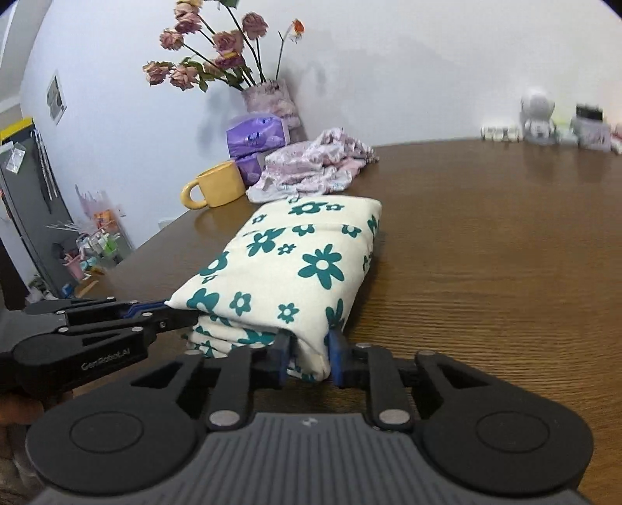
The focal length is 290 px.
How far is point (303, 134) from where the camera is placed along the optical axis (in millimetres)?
785

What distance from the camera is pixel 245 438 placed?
48mm

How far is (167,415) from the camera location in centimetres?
5.1

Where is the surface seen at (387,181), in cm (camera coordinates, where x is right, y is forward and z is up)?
(12.2, 44.5, 13.2)

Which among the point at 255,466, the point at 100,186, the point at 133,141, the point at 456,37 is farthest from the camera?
the point at 100,186

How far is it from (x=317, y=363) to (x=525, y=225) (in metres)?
0.257

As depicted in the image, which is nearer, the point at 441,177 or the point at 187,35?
the point at 441,177

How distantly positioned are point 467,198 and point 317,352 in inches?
11.64

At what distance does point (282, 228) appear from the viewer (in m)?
0.204

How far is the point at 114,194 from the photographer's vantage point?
1436 millimetres

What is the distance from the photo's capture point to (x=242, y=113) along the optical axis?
83.0 centimetres

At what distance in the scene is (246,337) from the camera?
0.170m

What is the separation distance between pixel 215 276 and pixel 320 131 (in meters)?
0.697

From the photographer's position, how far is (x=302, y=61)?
662 millimetres

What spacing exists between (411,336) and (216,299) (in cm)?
12.9

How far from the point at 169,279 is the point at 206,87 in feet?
1.795

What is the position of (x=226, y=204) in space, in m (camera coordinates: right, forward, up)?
(-0.179, 0.593, 0.124)

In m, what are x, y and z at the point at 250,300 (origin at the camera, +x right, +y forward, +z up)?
(-0.034, 0.161, -0.021)

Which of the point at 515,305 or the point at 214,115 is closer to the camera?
the point at 515,305

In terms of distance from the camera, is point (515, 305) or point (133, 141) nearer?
point (515, 305)

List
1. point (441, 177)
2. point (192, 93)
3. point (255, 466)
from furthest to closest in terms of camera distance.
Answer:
point (192, 93), point (441, 177), point (255, 466)

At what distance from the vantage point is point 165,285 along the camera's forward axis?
1.152ft

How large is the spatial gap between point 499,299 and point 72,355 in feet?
0.883
